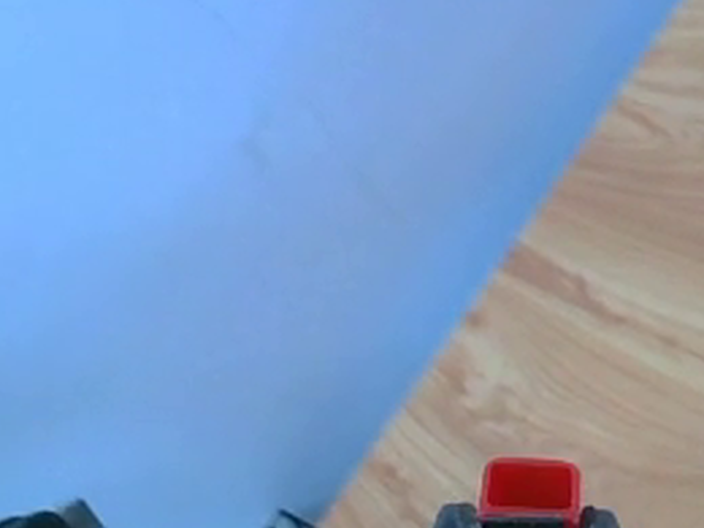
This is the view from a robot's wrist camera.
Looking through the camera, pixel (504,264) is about 74.9 centimeters away.
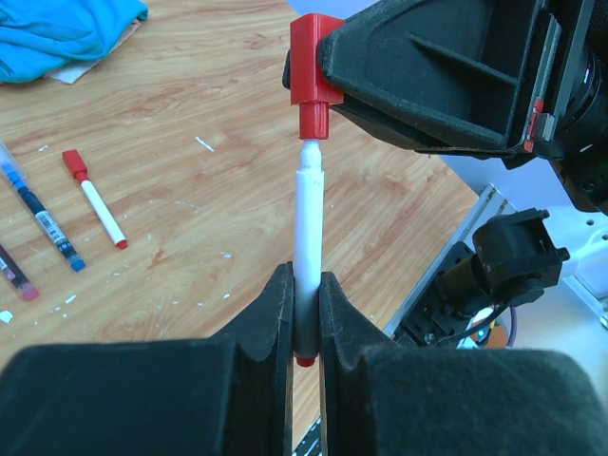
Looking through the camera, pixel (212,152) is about 42.9 centimeters away.
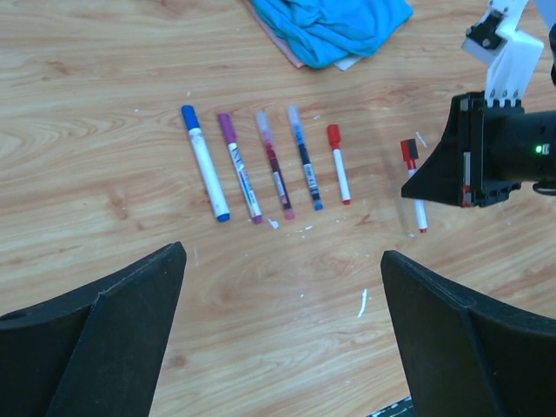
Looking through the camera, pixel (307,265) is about 38.8 centimeters away.
